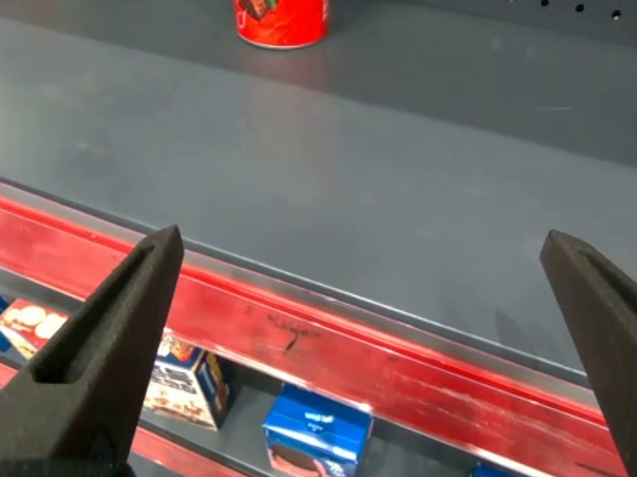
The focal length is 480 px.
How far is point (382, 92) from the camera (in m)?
0.27
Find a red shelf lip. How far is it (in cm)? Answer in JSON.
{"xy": [527, 424], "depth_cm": 17.1}
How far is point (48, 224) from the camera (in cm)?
20.5
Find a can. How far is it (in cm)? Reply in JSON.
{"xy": [279, 23], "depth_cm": 29.2}
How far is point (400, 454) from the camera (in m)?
0.52
